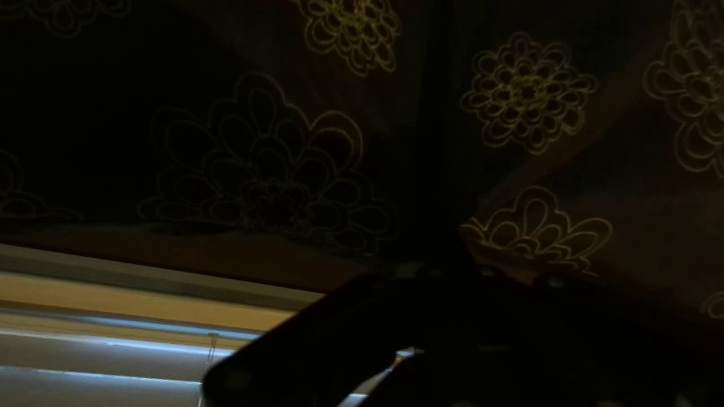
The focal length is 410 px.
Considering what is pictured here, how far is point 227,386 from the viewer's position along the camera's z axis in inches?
3.25

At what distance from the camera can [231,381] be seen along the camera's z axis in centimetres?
8.4

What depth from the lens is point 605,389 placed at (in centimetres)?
7.3
